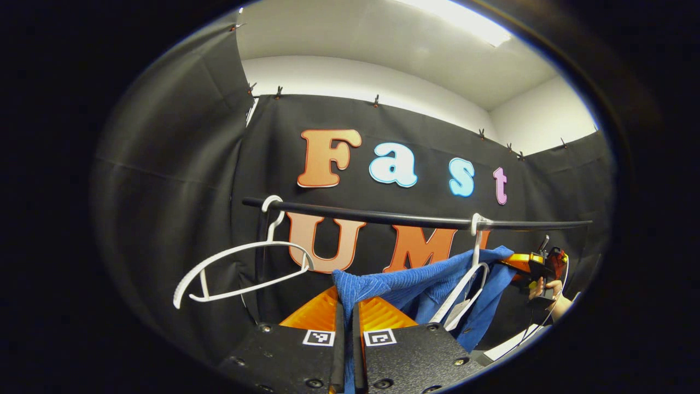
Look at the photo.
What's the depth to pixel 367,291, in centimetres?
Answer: Estimated at 11.3 centimetres.
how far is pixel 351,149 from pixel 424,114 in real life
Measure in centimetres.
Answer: roughly 58.2 centimetres
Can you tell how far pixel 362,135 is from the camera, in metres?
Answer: Its depth is about 0.783 metres.
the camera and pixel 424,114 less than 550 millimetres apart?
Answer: nope
